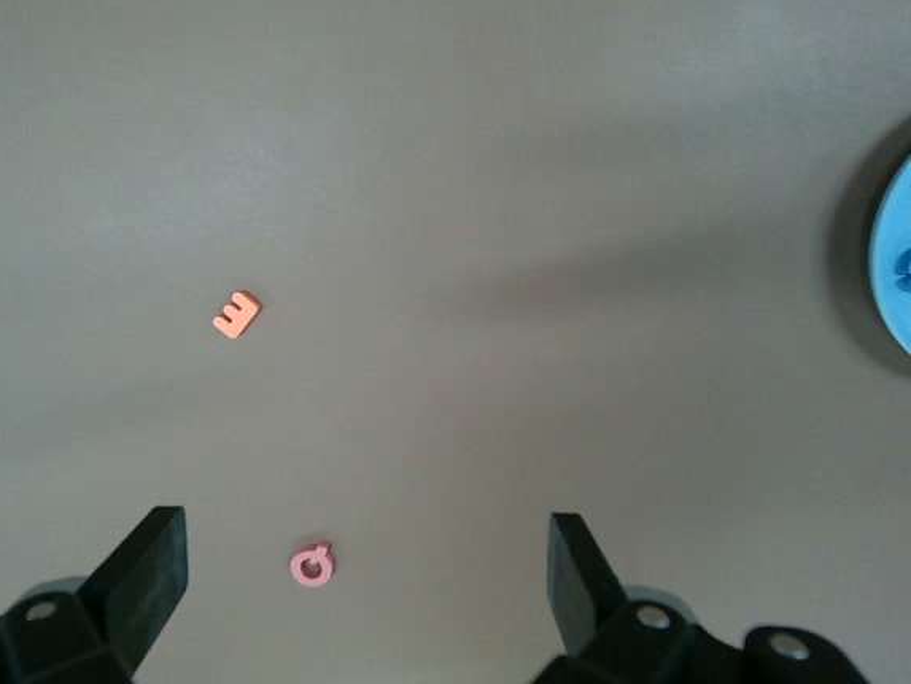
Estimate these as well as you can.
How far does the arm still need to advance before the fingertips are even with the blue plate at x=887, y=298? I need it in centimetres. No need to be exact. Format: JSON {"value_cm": 24}
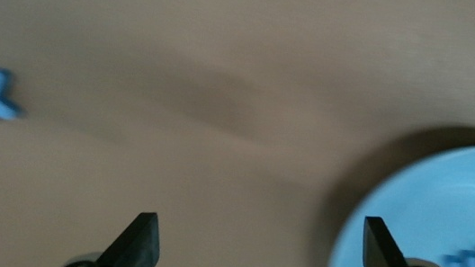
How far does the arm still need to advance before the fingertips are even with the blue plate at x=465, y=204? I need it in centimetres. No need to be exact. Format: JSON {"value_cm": 9}
